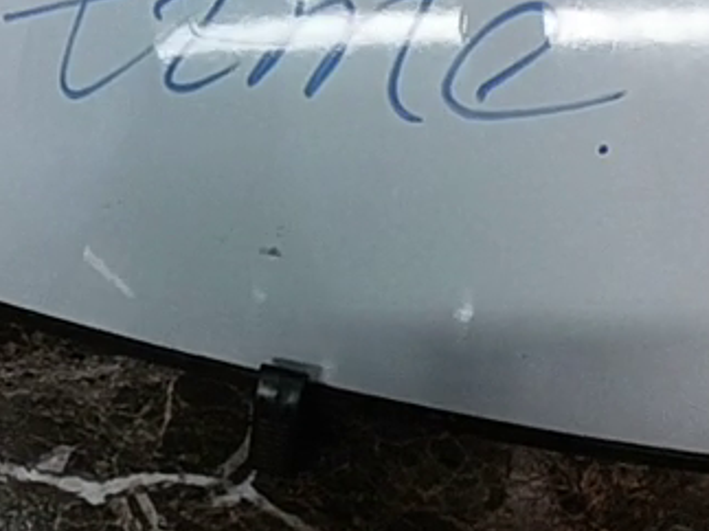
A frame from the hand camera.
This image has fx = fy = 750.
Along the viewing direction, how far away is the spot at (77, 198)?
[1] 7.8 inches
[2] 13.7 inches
[1] 7.8 inches
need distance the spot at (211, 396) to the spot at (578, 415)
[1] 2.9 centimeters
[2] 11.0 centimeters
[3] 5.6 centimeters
[2] 11.0 centimeters
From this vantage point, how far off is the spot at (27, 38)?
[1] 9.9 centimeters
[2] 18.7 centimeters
[2] 18.7 centimeters
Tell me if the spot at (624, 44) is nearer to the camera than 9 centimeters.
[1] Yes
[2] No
[2] No
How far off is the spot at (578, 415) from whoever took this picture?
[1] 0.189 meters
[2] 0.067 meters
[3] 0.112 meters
[1] 0.189 meters
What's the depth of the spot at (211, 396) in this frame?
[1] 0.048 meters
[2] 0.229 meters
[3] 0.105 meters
[2] 0.229 meters
